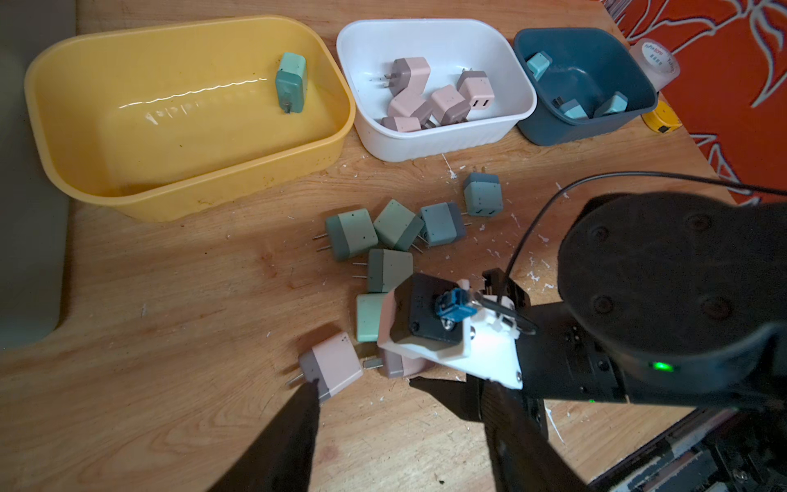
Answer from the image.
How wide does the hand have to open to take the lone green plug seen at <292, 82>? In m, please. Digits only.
0.033

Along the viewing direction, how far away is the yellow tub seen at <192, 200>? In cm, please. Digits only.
24.5

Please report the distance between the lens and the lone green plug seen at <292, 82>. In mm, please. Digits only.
303

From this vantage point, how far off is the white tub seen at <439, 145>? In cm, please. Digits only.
33.8

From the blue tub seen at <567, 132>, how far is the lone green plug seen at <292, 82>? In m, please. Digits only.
0.359

